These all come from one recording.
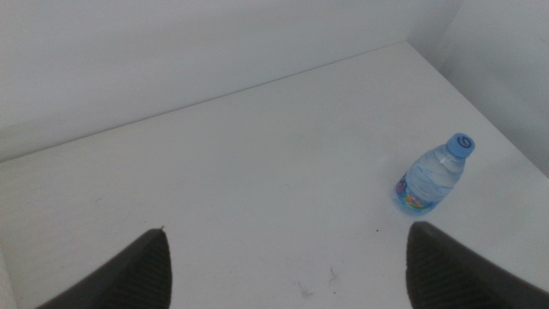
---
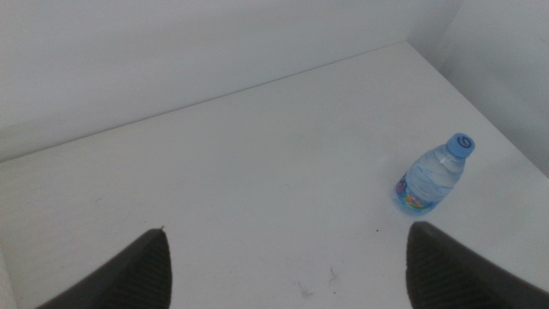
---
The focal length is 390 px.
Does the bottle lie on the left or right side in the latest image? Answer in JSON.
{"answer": "right"}

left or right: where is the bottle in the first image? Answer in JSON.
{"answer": "right"}

